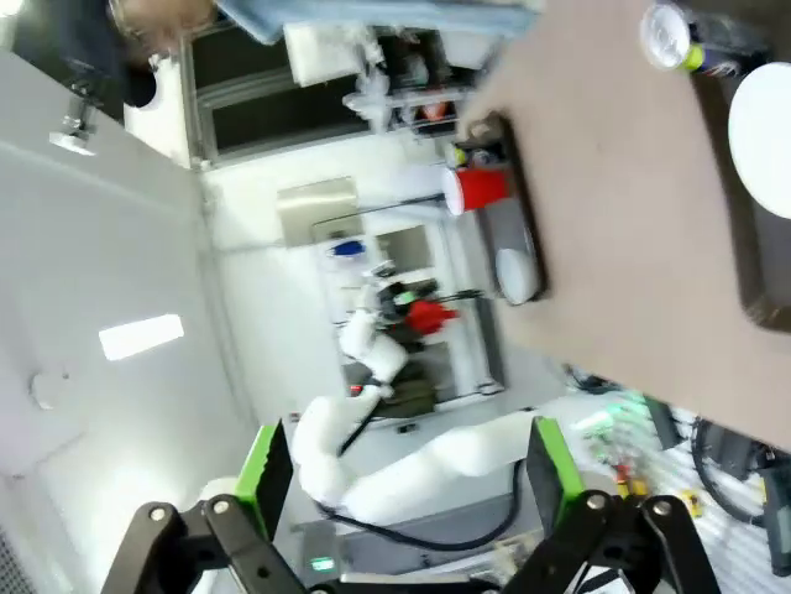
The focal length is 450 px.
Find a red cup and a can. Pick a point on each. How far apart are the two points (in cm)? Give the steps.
Red cup: at (471, 188), depth ~ 87.7 cm
Can: at (707, 43), depth ~ 22.1 cm
Difference across the image ~ 9.1 cm
Depth difference = 87.7 - 22.1 = 65.6 cm
Straight-line distance = sqrt(difference across the image**2 + depth difference**2) = sqrt(9.1**2 + 65.6**2) = 66.2 cm
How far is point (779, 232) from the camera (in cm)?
29.1
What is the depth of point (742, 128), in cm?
25.8
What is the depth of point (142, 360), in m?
2.58
